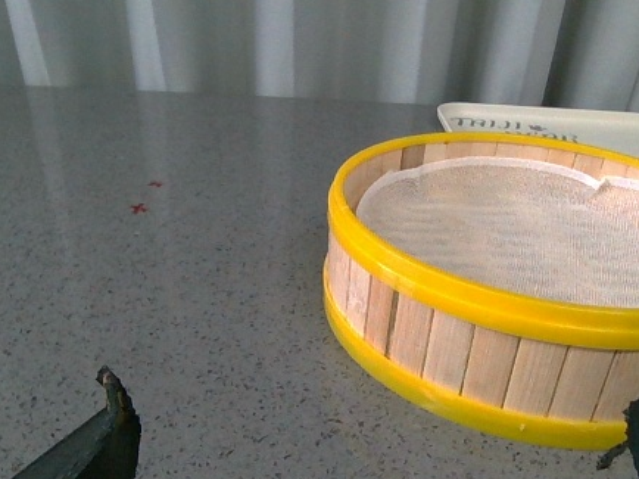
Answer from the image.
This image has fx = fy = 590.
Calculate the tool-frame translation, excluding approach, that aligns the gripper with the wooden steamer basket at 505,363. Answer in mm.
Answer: Right by 60 millimetres, down by 65 millimetres.
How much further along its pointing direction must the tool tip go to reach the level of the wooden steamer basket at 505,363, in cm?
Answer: 10.3 centimetres.
